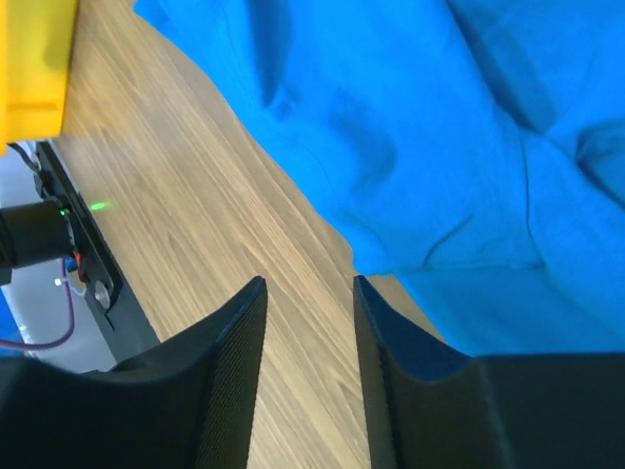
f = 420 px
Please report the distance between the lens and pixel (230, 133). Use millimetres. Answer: ~240 millimetres
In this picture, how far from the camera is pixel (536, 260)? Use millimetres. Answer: ~125 millimetres
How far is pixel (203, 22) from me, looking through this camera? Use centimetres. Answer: ~17.0 centimetres
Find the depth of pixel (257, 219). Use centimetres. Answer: ~24.2 centimetres
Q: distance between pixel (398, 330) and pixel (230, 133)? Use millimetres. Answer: ~179 millimetres
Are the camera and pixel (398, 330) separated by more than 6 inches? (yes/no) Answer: no
